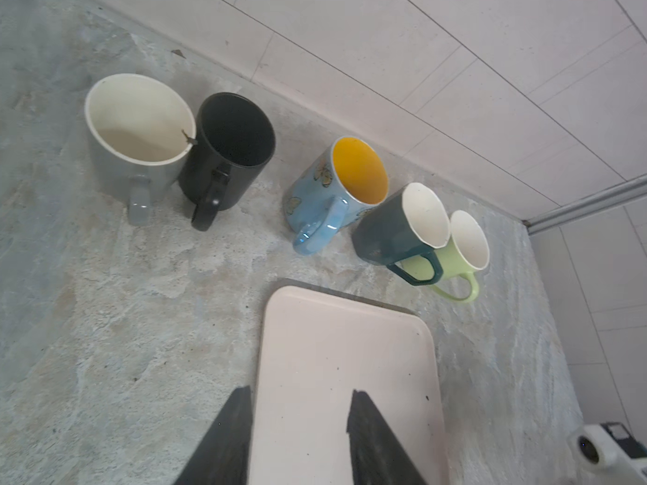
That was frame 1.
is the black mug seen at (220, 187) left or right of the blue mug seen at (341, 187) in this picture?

Left.

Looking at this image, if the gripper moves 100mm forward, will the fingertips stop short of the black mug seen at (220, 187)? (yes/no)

Yes.

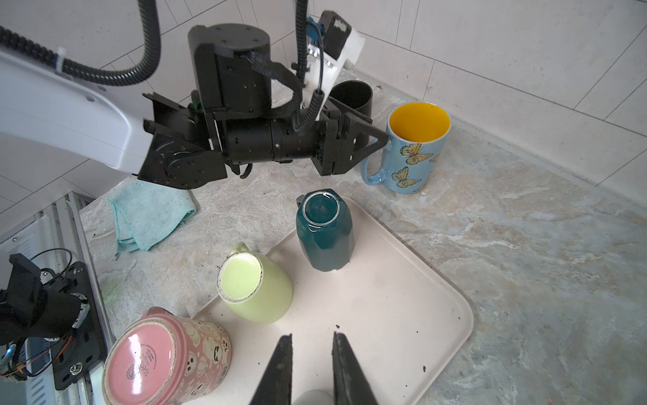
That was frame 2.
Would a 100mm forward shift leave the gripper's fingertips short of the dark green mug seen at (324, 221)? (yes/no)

Yes.

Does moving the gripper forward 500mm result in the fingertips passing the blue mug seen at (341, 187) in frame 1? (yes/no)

Yes.

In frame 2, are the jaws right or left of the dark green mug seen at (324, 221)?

Left.

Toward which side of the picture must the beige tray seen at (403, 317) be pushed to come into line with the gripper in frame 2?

Left.

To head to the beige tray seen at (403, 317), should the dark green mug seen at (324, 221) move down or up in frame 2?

Down.

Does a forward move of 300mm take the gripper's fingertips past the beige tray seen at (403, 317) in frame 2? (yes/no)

Yes.

